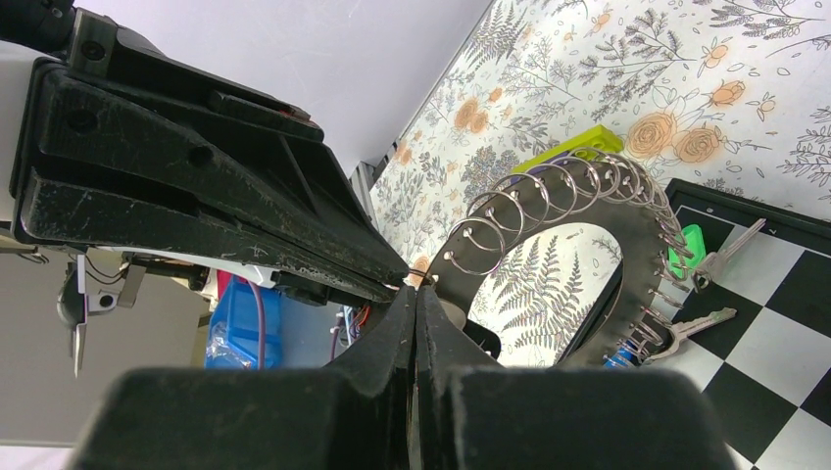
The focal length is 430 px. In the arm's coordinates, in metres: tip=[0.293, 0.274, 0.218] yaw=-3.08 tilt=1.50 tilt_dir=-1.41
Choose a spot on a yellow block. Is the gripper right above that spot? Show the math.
Yellow block: at (601, 134)
Spot straight below the gripper: (696, 381)
Error right in the image ≈ 0.006 m (as if seen from straight overhead; perspective puts the point's pixel left of the landing spot)
Error up in the image ≈ 0.188 m
Image right, in the arm's axes = (cos(yaw), sin(yaw)) = (cos(-3.08), sin(-3.08)) = (-0.998, -0.062)
Image up, in the arm's axes = (-sin(yaw), cos(yaw)) = (0.062, -0.998)
Move = error right × image right + error up × image up = 0.006 × (-0.998, -0.062) + 0.188 × (0.062, -0.998) = (0.006, -0.188) m
New position = tip + move = (0.293, 0.274) + (0.006, -0.188) = (0.299, 0.086) m
Distance to move = √(0.006² + (-0.188)²) = 0.188 m
Lined up (within 0.02 m)? 0.188 ≥ 0.02, so no
